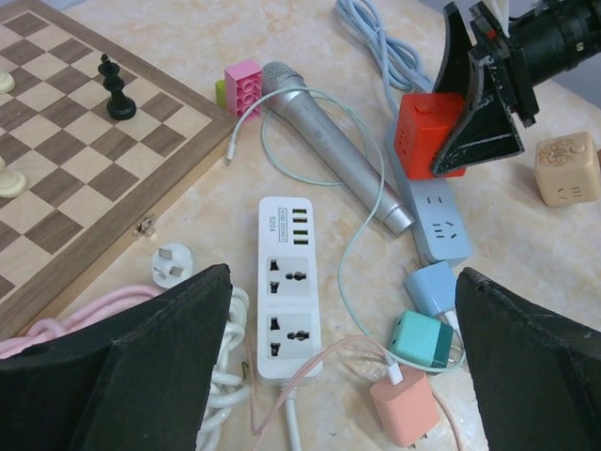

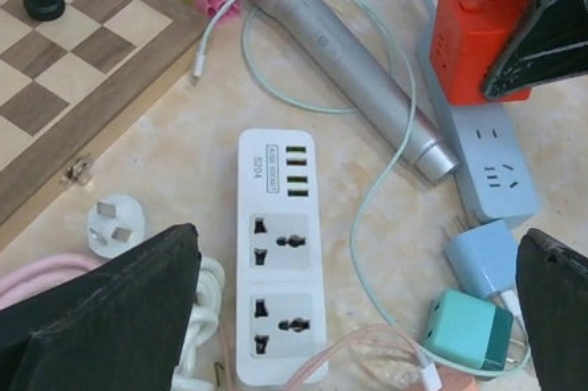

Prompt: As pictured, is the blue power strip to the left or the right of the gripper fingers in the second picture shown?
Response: right

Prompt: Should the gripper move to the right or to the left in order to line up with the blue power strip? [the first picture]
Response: right

